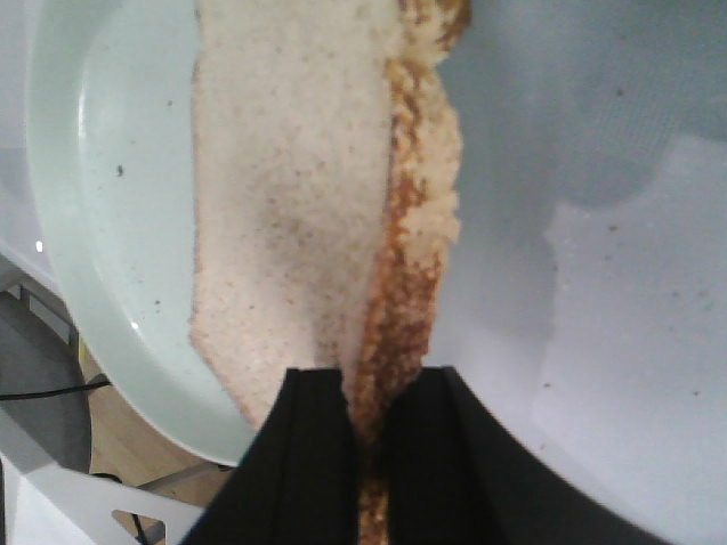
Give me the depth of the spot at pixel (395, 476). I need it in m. about 0.093 m
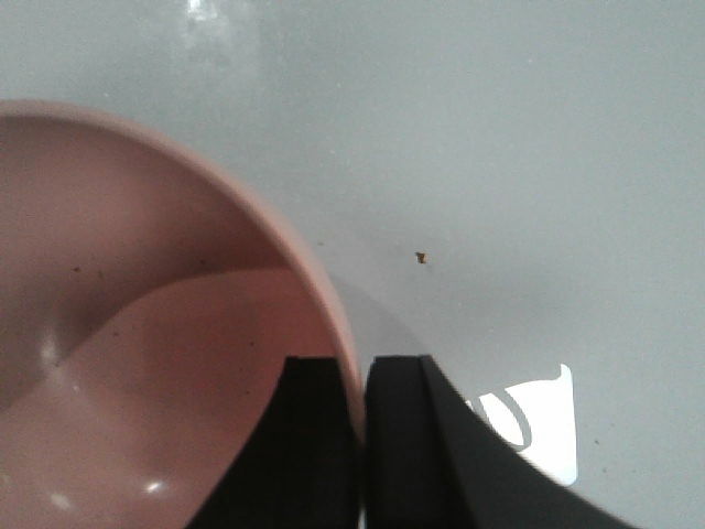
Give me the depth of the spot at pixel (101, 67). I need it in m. about 0.191 m
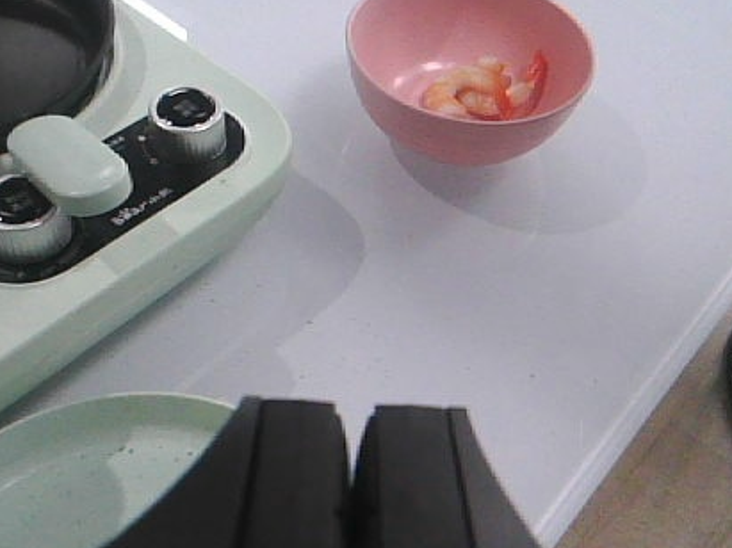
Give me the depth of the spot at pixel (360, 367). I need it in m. about 0.402 m
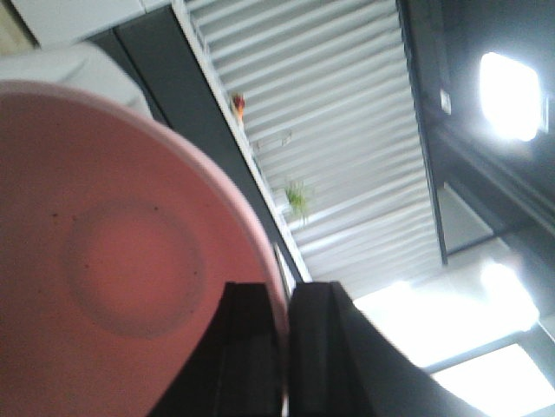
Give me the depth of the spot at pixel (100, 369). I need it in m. about 0.169 m
